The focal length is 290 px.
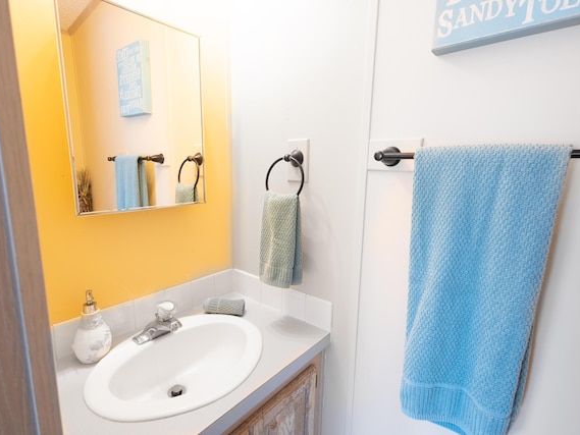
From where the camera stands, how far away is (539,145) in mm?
544

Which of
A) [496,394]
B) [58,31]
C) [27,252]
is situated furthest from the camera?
[58,31]

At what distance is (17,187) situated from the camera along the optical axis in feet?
0.88

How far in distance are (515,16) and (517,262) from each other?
0.48 meters

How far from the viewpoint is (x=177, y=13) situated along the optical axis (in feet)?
3.23

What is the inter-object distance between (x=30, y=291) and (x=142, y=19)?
37.0 inches

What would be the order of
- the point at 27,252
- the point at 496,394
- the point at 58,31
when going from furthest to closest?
1. the point at 58,31
2. the point at 496,394
3. the point at 27,252

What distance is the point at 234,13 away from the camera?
1112 mm

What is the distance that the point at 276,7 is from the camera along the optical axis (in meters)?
0.98

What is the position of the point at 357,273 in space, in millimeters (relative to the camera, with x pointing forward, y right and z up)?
(889, 203, -170)

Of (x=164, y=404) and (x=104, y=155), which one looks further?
(x=104, y=155)

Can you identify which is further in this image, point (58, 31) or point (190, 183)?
point (190, 183)

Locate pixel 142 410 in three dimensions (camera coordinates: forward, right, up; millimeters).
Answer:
(644, -334, -434)

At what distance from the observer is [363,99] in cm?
82

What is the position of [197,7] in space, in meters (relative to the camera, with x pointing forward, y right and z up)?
(1.03, -0.33, 0.75)

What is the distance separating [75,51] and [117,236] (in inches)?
20.9

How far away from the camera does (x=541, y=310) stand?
622mm

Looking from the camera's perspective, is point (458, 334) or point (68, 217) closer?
point (458, 334)

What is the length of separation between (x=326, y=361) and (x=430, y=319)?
0.48m

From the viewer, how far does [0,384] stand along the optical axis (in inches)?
10.9

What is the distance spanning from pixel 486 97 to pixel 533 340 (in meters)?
0.54

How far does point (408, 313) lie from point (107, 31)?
1.13m

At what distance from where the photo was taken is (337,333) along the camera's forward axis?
97 centimetres
